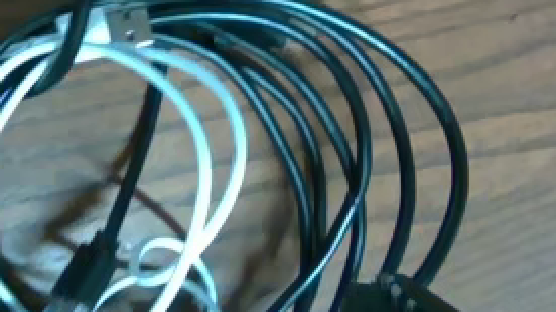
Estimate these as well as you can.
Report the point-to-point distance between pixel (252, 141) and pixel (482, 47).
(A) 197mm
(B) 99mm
(B) 99mm
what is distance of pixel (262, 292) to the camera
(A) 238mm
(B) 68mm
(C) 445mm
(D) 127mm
(A) 238mm
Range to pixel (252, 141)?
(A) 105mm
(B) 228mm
(B) 228mm
